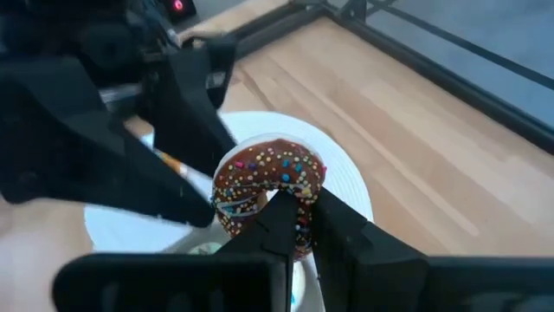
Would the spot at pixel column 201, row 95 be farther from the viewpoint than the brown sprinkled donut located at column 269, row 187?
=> yes
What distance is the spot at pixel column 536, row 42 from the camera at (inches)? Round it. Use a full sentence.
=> Measured from the camera, the spot at pixel column 536, row 42 is 61 inches away.
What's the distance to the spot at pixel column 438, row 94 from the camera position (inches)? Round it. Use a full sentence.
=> The spot at pixel column 438, row 94 has a depth from the camera of 17 inches.
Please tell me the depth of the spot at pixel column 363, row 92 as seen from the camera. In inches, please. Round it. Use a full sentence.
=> Along the camera's viewing axis, the spot at pixel column 363, row 92 is 19 inches out.
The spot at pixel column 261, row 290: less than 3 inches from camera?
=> yes
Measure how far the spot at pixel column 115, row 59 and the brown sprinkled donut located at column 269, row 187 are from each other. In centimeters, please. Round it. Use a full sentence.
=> Measured point to point, the spot at pixel column 115, row 59 and the brown sprinkled donut located at column 269, row 187 are 11 centimeters apart.
